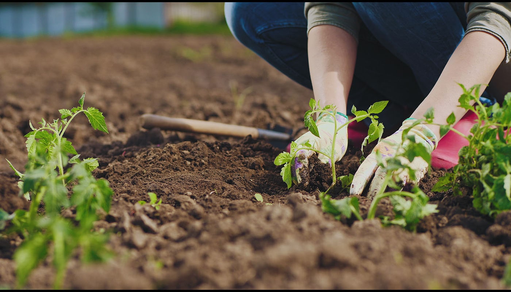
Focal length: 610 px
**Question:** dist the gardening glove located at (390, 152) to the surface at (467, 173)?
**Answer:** About 114 millimetres.

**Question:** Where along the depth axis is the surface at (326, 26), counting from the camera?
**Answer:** About 1056 millimetres.

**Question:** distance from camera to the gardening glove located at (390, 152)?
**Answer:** It's roughly 870 millimetres from the lens.

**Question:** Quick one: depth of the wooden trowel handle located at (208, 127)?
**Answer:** That's 1192 millimetres.

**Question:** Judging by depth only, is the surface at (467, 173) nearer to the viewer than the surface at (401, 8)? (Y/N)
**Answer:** Y

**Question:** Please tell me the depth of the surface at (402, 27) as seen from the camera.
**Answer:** Around 1090 millimetres.

